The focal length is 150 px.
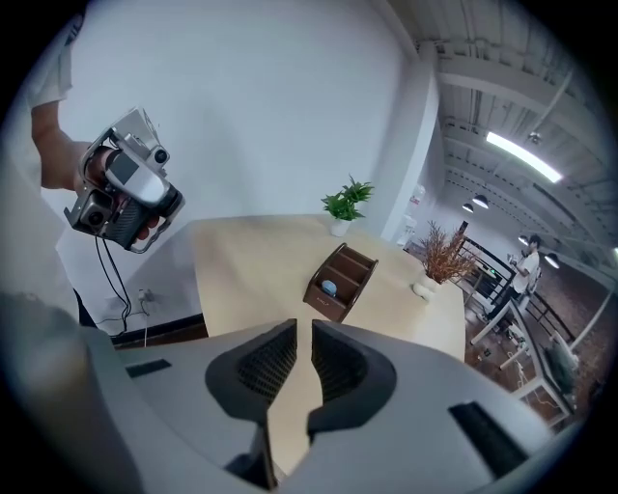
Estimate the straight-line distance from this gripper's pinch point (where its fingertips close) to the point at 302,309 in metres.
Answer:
0.22

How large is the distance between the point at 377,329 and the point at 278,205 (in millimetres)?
739

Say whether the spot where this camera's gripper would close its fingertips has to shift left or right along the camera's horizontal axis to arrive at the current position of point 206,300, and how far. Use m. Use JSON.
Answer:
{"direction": "left", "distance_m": 0.207}

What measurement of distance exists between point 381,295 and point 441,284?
22.8cm

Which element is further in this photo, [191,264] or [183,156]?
[191,264]

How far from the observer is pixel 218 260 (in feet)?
1.23

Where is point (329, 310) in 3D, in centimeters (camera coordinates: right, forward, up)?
(4.6, 28.4, -12.9)

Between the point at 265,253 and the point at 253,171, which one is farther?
the point at 253,171

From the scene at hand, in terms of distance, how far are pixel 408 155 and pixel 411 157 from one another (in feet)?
0.10

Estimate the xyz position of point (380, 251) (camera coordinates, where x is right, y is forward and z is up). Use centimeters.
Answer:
(36.9, 68.8, -1.8)

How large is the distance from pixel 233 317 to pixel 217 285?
3.93 inches

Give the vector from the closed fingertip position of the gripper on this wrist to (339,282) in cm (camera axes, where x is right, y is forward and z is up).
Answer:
(7.5, 19.6, -2.1)

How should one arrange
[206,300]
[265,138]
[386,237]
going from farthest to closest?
[386,237] → [265,138] → [206,300]

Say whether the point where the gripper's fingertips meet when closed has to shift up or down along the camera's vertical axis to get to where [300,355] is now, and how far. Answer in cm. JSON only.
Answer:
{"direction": "down", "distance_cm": 13.5}

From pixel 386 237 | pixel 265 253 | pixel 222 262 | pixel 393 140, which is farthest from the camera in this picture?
pixel 386 237

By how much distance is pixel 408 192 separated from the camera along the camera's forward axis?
1320mm

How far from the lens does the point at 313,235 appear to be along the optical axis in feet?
2.18

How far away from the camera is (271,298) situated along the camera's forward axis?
31.5 cm

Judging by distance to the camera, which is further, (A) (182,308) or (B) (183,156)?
(A) (182,308)

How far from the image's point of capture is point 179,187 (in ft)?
1.46

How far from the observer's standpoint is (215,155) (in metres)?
0.47

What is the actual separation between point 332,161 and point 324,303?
2.935 feet

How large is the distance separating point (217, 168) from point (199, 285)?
0.49m

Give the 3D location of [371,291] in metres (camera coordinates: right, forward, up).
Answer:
(0.191, 0.408, -0.133)

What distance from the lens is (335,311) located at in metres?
0.28

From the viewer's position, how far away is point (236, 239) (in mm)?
490

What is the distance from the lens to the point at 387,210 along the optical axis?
1272 mm
